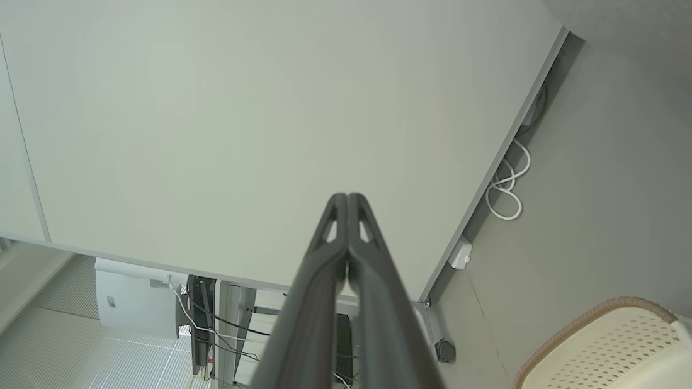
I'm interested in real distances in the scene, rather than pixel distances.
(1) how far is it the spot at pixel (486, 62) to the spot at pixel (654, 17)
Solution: 47.9 centimetres
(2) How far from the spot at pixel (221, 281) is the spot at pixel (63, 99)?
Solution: 69.1 centimetres
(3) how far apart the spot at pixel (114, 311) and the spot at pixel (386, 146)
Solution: 129.4 centimetres
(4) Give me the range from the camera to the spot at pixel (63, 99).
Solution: 67.2 centimetres
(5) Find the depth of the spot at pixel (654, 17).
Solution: 20.5 centimetres
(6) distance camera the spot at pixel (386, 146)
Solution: 75.3 centimetres
